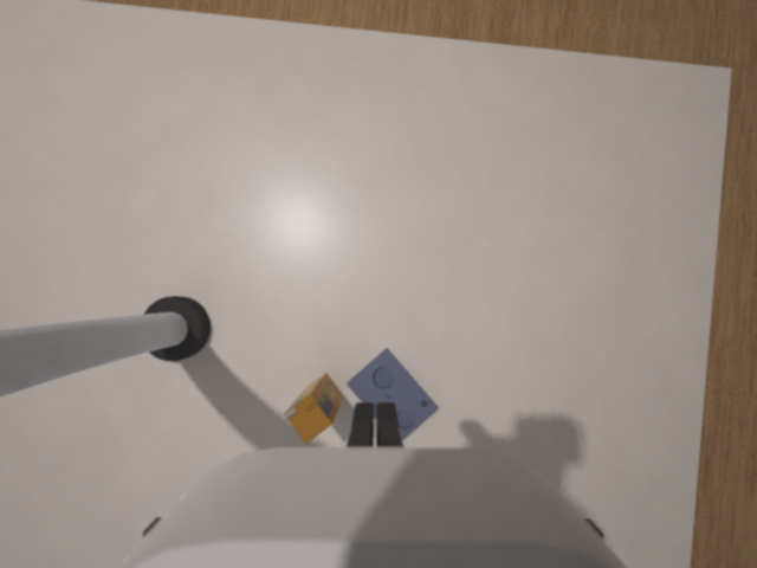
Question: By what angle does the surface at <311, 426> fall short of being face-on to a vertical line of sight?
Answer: 0°.

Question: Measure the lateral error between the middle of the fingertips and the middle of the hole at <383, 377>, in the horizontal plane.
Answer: 5.3 centimeters.

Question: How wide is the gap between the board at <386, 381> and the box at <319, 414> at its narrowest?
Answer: 1.5 centimeters.

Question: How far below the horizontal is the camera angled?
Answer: 88°.

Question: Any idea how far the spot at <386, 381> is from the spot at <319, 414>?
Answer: 12.3 centimeters.

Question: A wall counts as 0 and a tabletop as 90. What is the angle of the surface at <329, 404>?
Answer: 0°.

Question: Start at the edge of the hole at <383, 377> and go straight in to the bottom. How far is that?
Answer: 0.7 centimeters.

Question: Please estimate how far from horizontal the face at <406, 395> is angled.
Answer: 0°.

